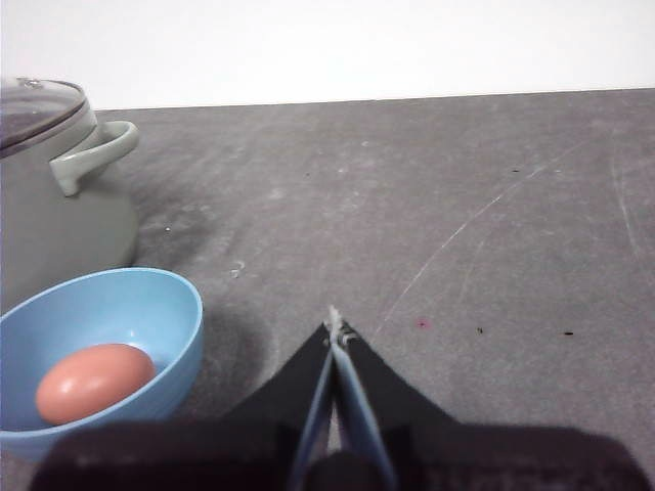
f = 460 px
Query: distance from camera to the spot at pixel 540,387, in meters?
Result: About 0.261m.
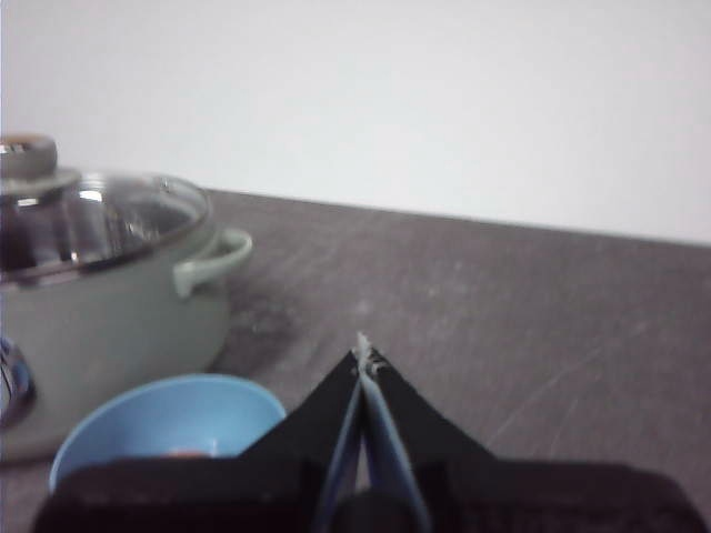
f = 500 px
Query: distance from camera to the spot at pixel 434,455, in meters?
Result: About 0.080m.
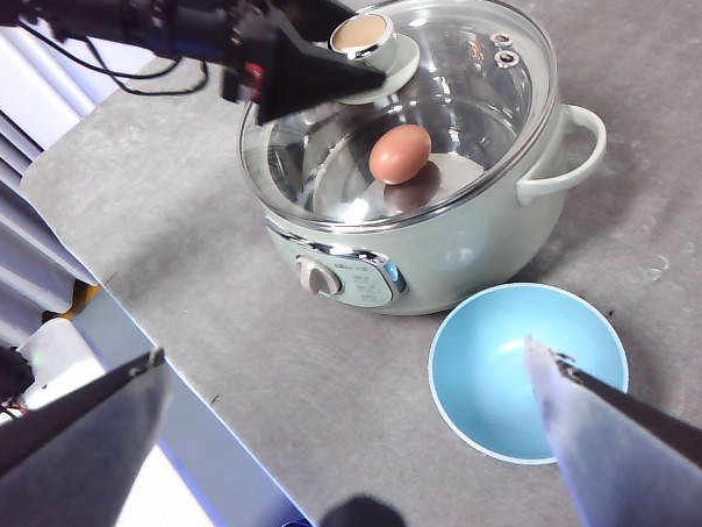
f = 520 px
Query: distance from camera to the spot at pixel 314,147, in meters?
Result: About 0.483m.
